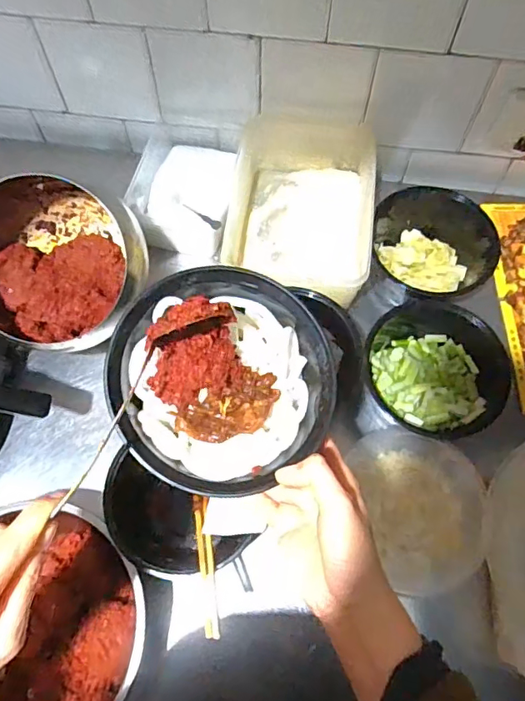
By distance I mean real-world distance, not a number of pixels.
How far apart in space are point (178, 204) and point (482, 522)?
59.8 cm

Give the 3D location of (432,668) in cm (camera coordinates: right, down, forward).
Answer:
(11.0, 20.5, 32.6)

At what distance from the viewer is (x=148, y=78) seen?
73.1 centimetres

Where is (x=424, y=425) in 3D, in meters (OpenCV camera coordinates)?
(0.194, 0.089, 0.604)

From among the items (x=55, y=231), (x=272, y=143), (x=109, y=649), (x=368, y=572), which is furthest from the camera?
(x=272, y=143)

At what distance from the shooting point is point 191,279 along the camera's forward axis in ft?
1.30

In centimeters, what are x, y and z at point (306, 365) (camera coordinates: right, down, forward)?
(3.6, 1.2, 41.2)

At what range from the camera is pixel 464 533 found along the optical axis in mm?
540

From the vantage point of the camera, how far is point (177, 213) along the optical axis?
0.78 m

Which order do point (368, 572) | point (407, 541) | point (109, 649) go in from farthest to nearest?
point (407, 541), point (109, 649), point (368, 572)

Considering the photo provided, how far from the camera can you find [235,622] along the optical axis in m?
0.57

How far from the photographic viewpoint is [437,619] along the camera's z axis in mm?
743

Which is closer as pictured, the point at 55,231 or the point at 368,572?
the point at 368,572

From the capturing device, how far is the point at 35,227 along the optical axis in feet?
2.25

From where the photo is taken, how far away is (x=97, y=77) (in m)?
0.75

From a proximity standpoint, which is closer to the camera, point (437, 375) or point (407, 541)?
point (407, 541)

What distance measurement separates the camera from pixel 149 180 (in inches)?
29.92

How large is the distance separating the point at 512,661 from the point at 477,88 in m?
0.69

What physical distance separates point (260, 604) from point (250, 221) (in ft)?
1.72

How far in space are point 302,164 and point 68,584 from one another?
666 mm

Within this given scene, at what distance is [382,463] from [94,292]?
16.62 inches

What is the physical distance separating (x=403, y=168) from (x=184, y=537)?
0.65 metres

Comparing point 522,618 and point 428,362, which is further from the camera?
point 428,362
